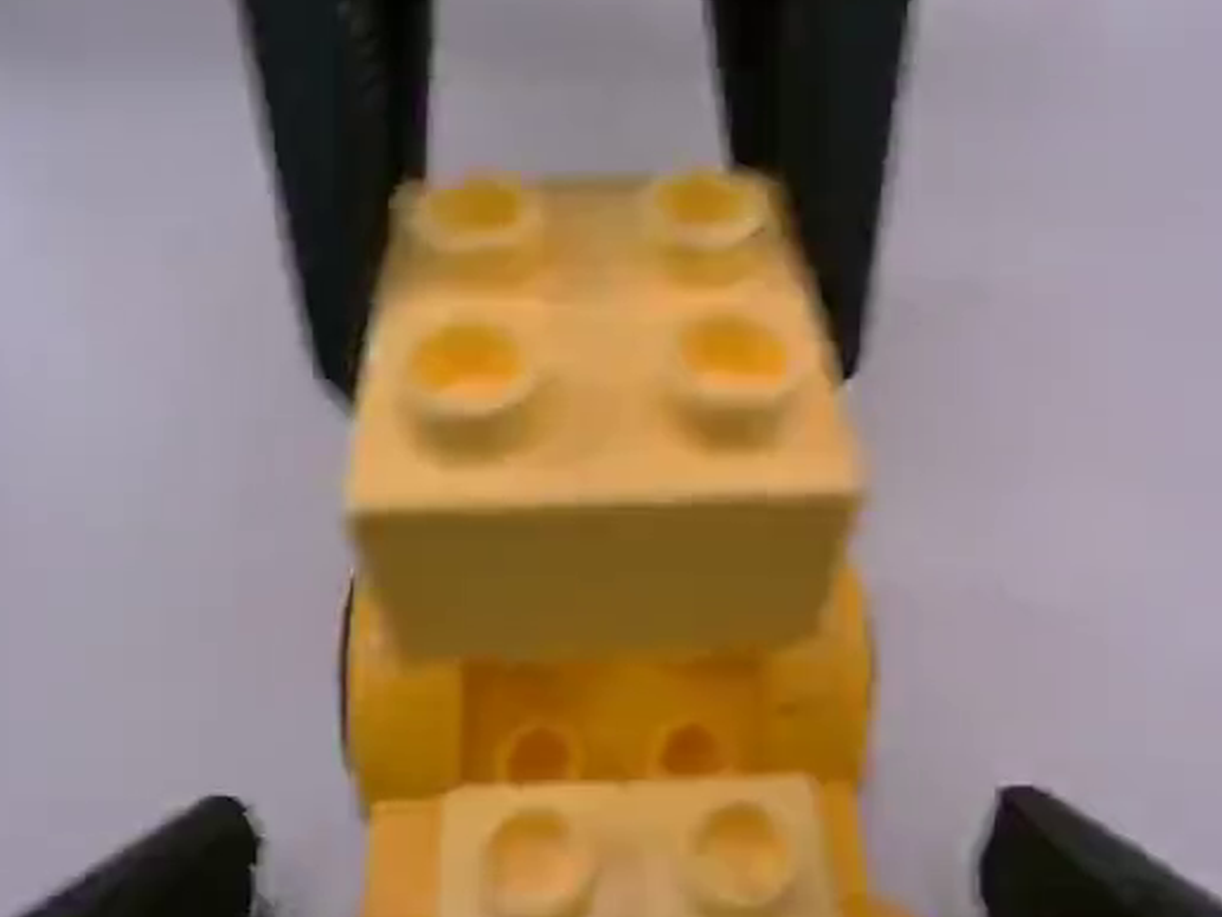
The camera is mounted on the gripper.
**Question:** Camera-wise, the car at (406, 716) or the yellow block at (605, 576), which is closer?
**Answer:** Out of the car at (406, 716) and the yellow block at (605, 576), closest to the camera is the yellow block.

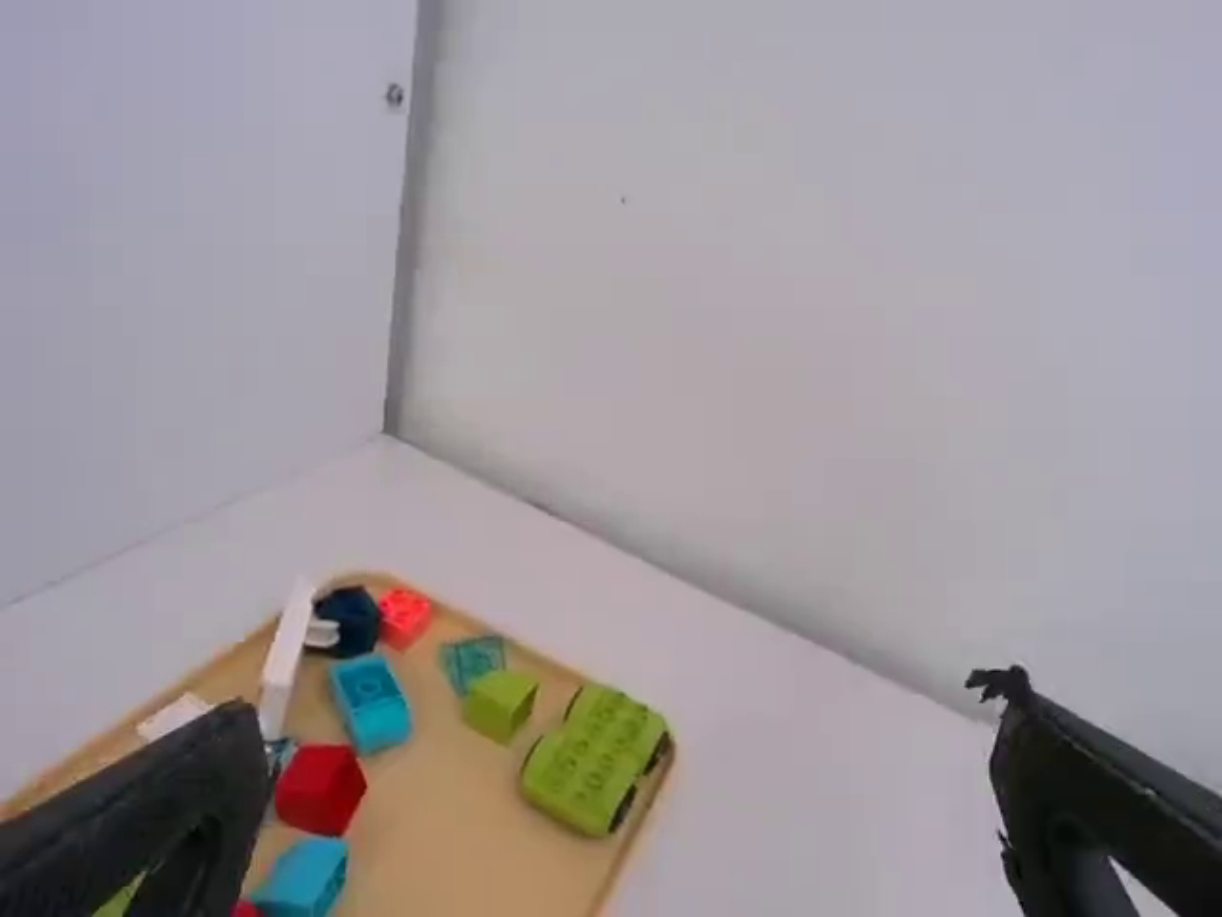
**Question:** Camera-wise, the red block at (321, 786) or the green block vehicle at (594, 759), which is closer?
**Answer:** Out of the red block at (321, 786) and the green block vehicle at (594, 759), closest to the camera is the red block.

